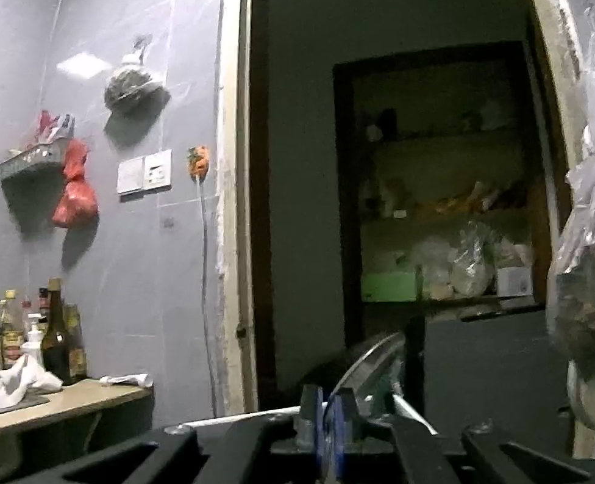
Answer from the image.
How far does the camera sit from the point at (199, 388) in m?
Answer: Maybe 0.95 m.
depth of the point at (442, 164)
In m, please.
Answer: Estimated at 2.02 m.
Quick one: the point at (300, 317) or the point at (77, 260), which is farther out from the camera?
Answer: The point at (300, 317).
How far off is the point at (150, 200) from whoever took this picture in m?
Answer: The depth is 1.05 m.
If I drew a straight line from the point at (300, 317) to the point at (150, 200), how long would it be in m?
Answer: Approximately 1.16 m.
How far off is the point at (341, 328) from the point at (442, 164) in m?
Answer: Approximately 0.89 m.
